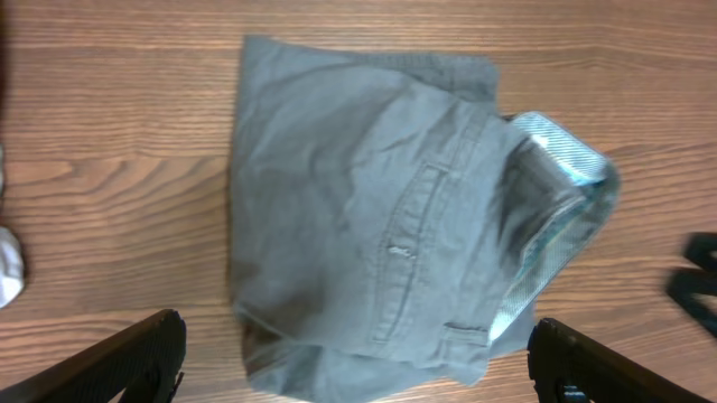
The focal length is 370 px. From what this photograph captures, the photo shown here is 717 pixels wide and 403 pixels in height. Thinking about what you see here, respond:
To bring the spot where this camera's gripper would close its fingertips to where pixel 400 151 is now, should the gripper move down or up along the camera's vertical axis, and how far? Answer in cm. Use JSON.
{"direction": "up", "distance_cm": 6.9}

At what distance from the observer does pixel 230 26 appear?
11.98 inches

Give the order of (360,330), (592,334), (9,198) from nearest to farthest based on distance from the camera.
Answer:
(360,330) < (9,198) < (592,334)

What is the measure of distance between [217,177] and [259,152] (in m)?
0.040

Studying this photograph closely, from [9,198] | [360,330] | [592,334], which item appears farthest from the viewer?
[592,334]

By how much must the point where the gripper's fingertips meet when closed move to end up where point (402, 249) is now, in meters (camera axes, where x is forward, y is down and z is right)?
(0.155, -0.002, 0.030)

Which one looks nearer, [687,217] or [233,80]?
[233,80]

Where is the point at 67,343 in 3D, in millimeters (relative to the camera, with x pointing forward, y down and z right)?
(288, 112, -234)

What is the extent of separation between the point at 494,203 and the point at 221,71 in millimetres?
246

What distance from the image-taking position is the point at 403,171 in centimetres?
25.2

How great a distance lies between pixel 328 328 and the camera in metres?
0.248

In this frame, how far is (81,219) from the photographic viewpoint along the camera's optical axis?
0.287m

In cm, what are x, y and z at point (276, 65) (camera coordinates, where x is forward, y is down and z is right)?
(31.2, -11.8, -7.2)

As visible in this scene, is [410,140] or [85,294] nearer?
[410,140]

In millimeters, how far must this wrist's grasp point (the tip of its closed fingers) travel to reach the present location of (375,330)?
165

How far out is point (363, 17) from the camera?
1.067ft

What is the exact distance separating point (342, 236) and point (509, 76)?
239 millimetres

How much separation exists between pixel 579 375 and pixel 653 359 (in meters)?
0.449

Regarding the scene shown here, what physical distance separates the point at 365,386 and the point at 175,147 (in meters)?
0.268

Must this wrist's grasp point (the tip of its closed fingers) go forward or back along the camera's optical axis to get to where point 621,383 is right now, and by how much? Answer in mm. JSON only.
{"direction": "back", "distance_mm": 31}

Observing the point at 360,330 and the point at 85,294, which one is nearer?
the point at 360,330

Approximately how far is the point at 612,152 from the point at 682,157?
0.093 meters

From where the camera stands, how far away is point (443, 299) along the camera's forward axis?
273 millimetres

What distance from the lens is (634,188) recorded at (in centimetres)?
38.7

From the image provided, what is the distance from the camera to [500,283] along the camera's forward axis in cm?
29.1

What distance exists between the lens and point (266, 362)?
0.309 metres

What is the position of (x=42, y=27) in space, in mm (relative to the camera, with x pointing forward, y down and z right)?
(278, -135, -245)
